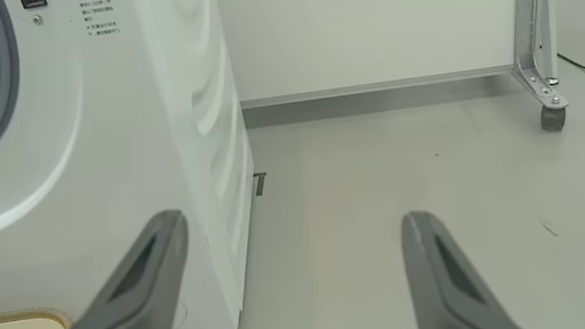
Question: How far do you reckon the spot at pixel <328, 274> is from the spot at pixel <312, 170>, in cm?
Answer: The distance is about 32.1 centimeters.

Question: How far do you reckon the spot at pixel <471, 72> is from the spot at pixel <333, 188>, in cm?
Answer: The distance is about 43.4 centimeters.

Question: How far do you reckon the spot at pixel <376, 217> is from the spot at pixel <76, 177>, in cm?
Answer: The distance is about 52.7 centimeters.

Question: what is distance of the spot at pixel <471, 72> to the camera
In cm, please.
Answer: Depth: 123.6 centimeters.

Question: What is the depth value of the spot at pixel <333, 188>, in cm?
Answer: It's 104.6 centimeters away.

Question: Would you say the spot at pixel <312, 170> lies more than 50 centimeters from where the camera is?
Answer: yep

